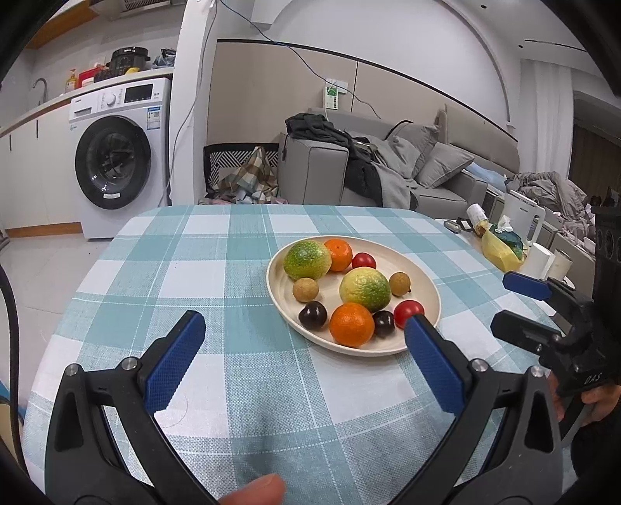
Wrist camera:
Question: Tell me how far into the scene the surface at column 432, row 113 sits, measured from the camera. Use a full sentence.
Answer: The range from the camera to the surface at column 432, row 113 is 66.0 inches.

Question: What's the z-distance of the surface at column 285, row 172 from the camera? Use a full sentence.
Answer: The distance from the camera to the surface at column 285, row 172 comes out to 53.0 inches.

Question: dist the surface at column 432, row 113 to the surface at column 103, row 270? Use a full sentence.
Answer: Going straight from the surface at column 432, row 113 to the surface at column 103, row 270 covers 92.4 inches.

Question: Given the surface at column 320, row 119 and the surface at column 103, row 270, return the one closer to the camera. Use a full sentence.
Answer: Between the surface at column 320, row 119 and the surface at column 103, row 270, the one that comes first in depth is the surface at column 103, row 270.

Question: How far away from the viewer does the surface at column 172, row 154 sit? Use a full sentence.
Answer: From where the picture was taken, the surface at column 172, row 154 is about 38.2 inches away.

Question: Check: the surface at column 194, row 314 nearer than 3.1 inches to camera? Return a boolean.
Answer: False

